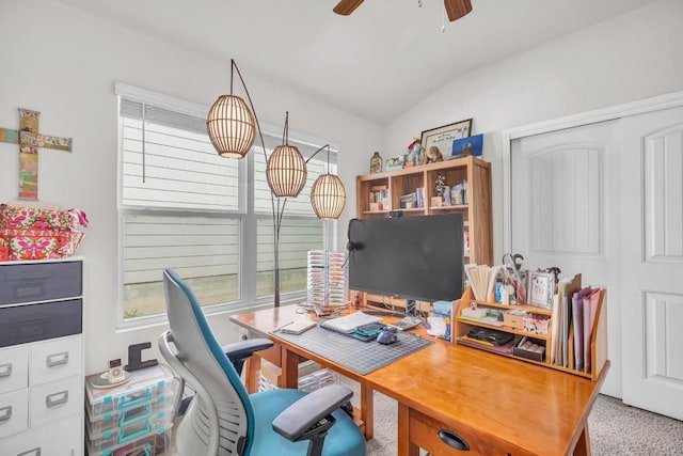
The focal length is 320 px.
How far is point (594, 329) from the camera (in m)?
1.071
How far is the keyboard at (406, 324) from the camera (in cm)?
164.3
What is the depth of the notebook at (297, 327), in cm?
157.9
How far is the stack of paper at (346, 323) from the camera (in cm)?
161.7
